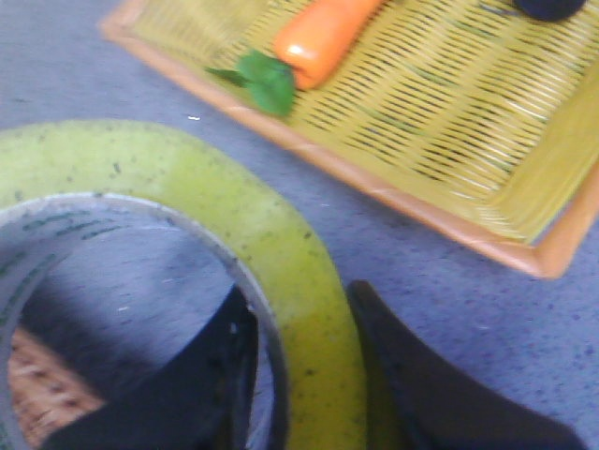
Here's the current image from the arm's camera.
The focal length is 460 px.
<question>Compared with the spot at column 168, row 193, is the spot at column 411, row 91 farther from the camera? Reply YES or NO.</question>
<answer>YES.</answer>
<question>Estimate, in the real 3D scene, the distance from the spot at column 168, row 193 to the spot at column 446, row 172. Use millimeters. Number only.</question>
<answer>217</answer>
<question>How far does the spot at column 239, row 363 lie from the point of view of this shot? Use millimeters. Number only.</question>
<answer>84</answer>
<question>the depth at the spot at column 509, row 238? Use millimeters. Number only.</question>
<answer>207</answer>
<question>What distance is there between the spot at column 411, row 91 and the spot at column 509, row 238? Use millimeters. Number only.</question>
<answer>131</answer>
